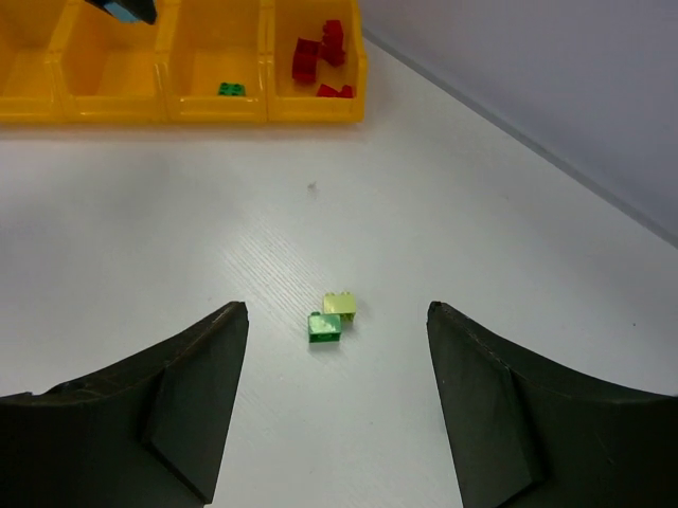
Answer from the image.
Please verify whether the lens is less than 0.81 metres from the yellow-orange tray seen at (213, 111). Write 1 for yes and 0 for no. 1
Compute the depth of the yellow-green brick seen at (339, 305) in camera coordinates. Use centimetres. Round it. About 41 centimetres
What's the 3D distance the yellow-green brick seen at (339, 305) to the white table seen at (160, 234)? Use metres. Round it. About 0.22 metres
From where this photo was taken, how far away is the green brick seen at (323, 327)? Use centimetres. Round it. About 40 centimetres
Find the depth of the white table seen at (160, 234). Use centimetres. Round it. About 47 centimetres
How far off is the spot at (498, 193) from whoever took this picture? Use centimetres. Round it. About 52 centimetres
